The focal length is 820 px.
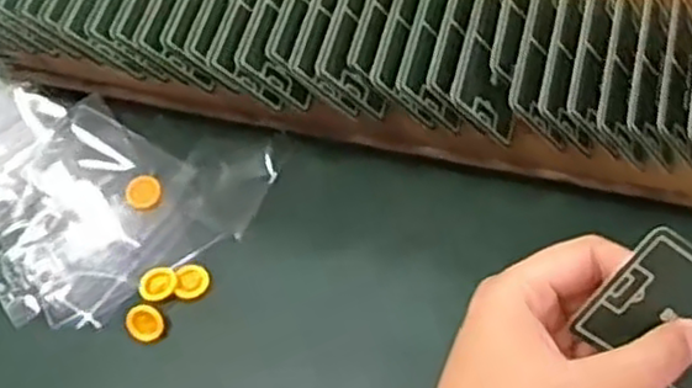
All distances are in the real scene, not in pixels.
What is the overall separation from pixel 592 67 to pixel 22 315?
351 mm

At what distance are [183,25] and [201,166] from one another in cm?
10.6

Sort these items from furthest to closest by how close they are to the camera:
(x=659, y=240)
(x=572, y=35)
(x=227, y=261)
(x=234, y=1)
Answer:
(x=227, y=261)
(x=234, y=1)
(x=572, y=35)
(x=659, y=240)

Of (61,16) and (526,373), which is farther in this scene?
(61,16)

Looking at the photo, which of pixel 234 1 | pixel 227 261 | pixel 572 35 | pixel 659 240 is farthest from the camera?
pixel 227 261

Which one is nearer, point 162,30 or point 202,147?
point 162,30

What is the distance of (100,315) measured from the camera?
504mm

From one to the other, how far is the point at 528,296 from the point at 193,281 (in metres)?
0.25

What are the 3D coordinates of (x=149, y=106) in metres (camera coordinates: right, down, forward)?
(-0.121, -0.056, 0.538)

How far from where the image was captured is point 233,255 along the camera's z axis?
1.661ft

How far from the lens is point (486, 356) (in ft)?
0.99

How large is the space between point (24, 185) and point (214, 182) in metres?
0.12

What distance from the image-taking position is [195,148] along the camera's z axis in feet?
1.73

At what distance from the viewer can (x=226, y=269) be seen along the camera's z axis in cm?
50.5

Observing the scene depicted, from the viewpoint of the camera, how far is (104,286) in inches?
20.07

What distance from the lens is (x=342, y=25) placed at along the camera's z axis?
0.43 metres

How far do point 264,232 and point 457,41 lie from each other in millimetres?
176

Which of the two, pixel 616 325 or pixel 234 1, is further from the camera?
pixel 234 1

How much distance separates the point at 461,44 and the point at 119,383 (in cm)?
26.8

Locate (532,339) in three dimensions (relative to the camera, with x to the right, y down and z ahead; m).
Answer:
(0.068, 0.053, 0.297)

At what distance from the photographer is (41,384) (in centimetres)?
49.4

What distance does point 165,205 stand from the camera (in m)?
0.52

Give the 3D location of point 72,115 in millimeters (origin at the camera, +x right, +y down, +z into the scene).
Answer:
(-169, -51, 546)
